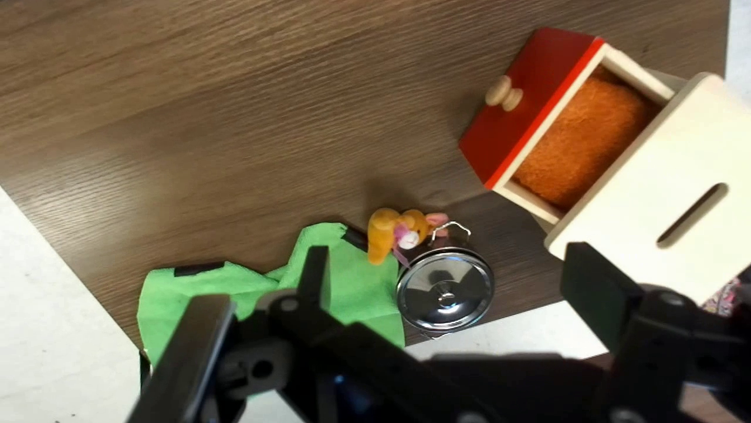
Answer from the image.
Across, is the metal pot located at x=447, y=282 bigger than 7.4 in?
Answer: No
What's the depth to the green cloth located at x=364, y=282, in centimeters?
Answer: Looks like 44 cm.
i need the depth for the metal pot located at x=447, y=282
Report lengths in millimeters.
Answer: I'd estimate 409 mm.
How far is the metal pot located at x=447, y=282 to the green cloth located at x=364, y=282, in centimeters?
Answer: I get 9 cm.
